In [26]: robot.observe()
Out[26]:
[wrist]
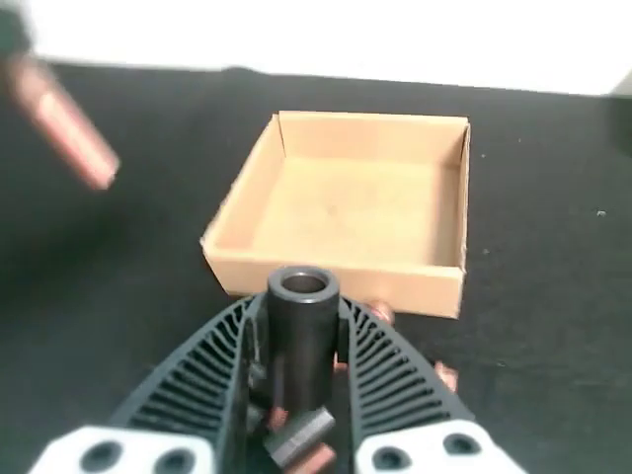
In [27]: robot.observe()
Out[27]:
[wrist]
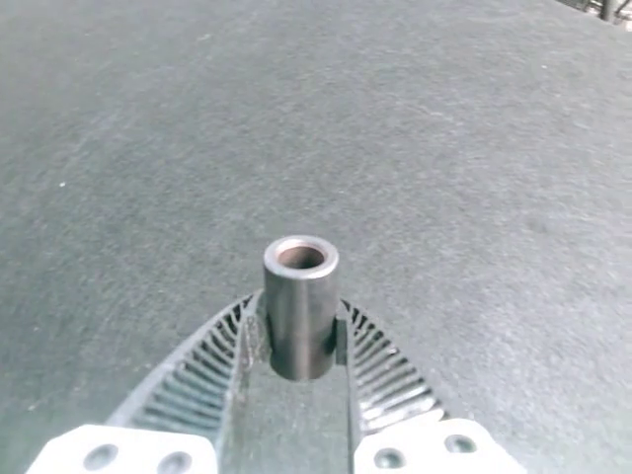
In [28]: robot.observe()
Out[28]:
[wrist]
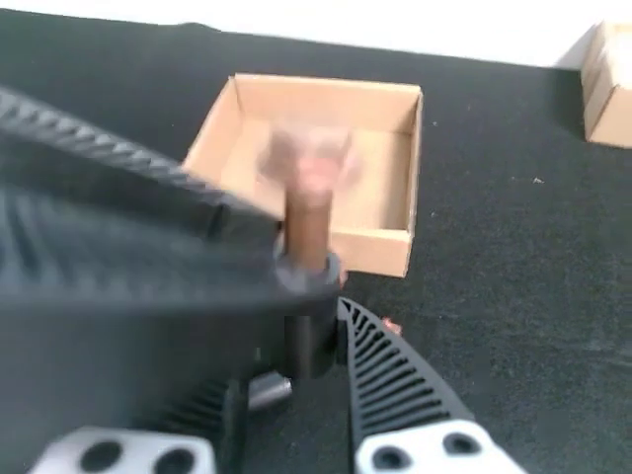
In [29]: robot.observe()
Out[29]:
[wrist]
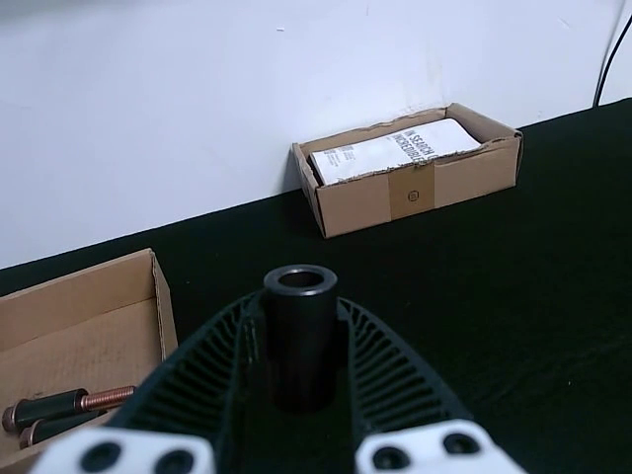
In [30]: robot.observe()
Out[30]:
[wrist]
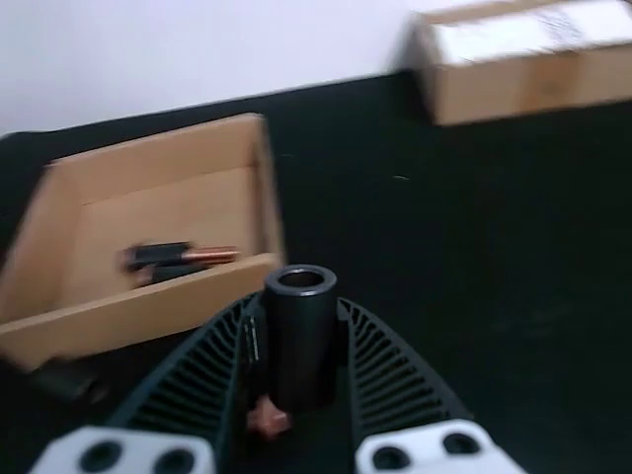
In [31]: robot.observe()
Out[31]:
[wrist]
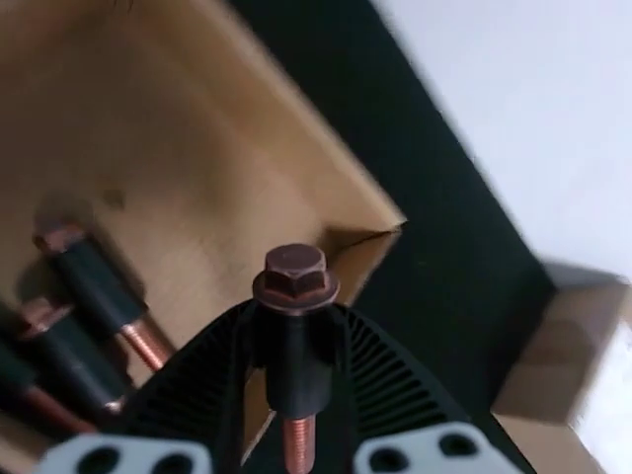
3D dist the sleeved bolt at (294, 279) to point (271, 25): 0.186 metres
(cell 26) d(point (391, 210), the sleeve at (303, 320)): 0.237 metres
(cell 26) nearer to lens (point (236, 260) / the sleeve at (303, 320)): the sleeve at (303, 320)
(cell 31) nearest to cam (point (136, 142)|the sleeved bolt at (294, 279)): the sleeved bolt at (294, 279)
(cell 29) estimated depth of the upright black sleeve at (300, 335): 0.119 metres
